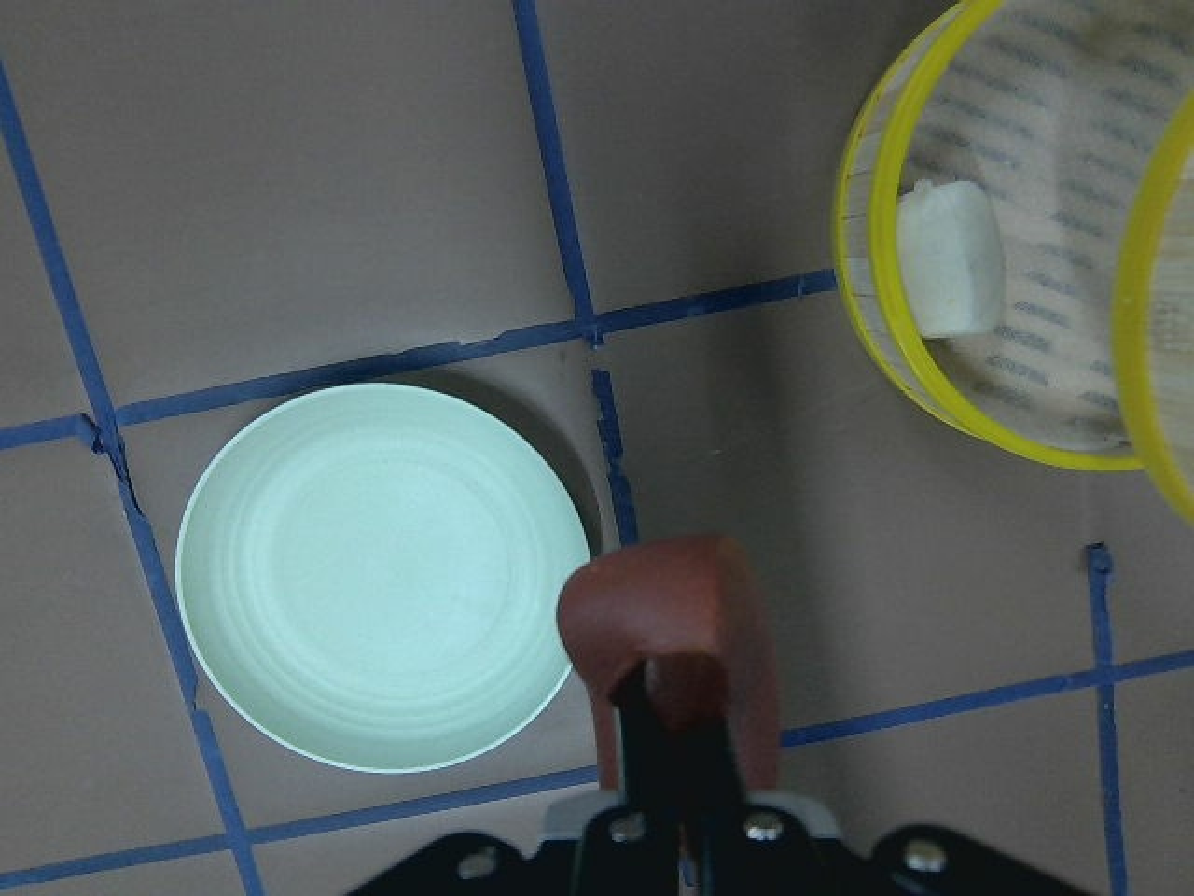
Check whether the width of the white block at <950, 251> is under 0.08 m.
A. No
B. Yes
B.
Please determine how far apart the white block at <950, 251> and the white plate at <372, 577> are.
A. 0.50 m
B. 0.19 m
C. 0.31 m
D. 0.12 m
C.
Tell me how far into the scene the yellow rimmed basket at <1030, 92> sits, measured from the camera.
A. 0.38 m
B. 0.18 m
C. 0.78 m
A.
